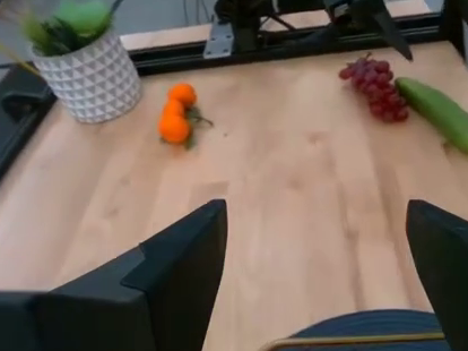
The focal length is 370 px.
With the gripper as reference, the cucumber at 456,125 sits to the right.
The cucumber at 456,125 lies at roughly 46.1 cm from the camera.
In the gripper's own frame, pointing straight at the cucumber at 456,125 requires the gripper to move down.
